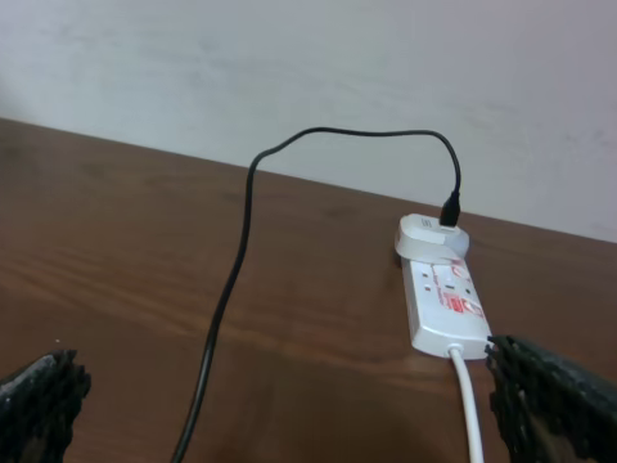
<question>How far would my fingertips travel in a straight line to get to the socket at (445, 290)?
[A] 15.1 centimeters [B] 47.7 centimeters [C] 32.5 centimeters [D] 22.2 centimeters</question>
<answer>C</answer>
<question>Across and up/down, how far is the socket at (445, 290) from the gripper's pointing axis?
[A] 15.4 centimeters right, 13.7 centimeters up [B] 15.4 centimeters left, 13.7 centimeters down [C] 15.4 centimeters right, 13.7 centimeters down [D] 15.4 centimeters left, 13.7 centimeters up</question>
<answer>C</answer>
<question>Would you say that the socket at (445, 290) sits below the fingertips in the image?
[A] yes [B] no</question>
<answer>B</answer>
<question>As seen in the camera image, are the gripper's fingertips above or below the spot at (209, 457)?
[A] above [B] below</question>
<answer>A</answer>
